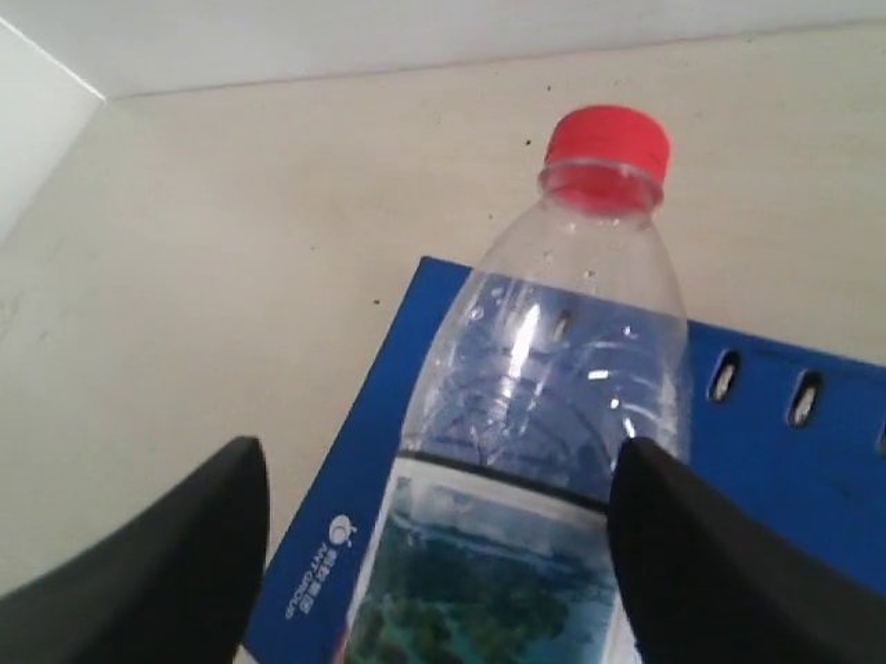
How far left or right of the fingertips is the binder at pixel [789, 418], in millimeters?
right by 80
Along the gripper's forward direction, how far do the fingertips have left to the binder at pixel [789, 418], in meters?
0.035
